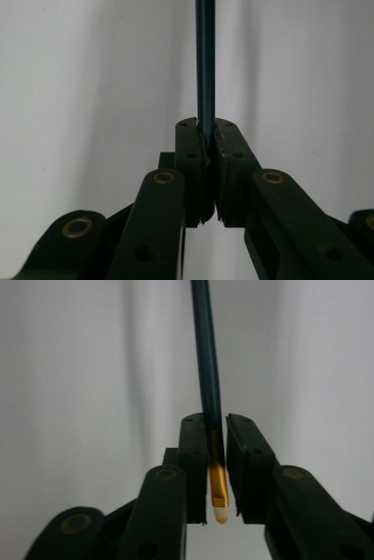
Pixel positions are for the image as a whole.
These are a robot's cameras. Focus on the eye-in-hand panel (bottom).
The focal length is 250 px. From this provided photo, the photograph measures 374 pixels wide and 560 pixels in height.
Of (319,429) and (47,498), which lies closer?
(47,498)

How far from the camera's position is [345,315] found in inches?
6.79

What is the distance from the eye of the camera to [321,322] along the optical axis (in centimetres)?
16.9

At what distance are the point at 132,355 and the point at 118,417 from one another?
37 millimetres

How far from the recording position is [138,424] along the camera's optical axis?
0.15 metres

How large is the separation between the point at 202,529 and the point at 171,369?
4.37 inches

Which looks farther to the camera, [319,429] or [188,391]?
[319,429]

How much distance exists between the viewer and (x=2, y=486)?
0.472ft

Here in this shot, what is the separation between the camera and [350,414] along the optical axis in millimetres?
187

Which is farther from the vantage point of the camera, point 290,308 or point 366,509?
point 366,509

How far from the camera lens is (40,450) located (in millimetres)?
145

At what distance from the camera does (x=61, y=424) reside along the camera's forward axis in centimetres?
14.5

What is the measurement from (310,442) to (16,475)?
0.19 metres

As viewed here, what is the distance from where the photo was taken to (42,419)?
143mm

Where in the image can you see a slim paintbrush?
[207,356]

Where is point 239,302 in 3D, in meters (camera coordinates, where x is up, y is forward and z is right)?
(0.072, 0.155, 0.033)

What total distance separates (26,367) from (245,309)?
5.10 inches

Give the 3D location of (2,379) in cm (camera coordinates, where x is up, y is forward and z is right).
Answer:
(2.1, 13.5, -9.7)
